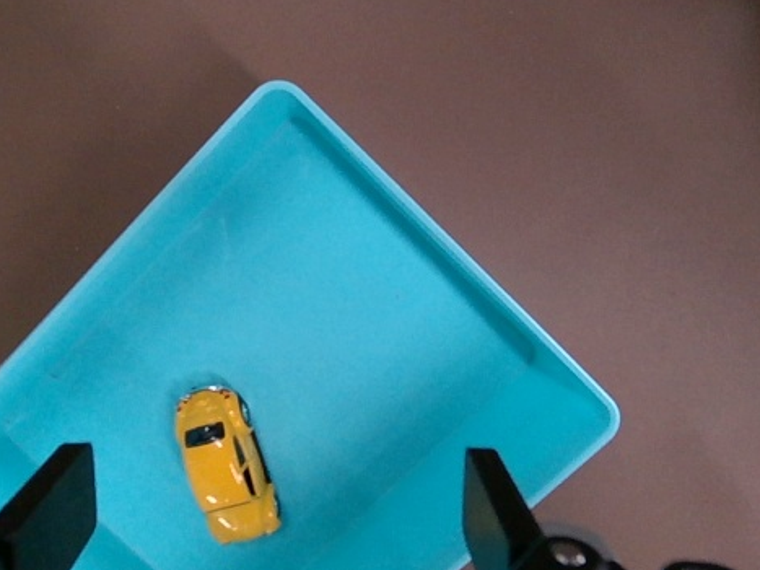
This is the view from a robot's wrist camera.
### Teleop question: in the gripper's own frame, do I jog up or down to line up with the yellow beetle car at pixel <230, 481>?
down

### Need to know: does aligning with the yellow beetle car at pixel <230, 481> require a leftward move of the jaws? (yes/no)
yes

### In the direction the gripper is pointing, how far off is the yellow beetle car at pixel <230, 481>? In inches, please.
9

